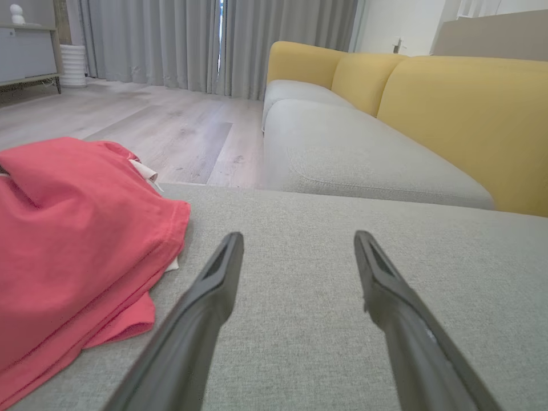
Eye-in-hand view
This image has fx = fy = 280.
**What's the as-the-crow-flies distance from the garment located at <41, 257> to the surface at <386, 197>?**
60.6 cm

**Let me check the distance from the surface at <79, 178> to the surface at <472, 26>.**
179.7 cm

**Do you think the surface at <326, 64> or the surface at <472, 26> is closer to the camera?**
the surface at <472, 26>

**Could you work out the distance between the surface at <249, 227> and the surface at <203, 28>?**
354.3 cm

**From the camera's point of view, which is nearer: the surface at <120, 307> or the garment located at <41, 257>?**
the garment located at <41, 257>

